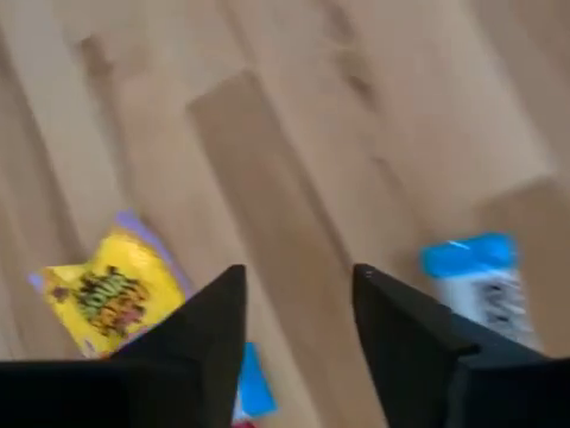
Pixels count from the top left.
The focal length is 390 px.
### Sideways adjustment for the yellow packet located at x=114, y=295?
Left: 9 cm

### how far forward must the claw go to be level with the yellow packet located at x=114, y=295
Approximately 7 cm

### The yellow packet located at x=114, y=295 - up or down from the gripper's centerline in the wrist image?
Down

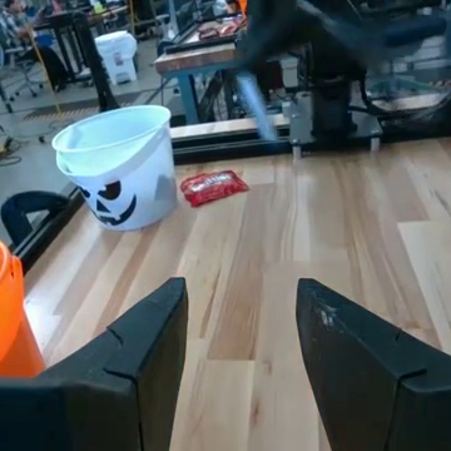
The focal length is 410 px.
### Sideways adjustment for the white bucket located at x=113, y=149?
Left: 12 cm

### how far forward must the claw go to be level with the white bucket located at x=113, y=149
Approximately 35 cm

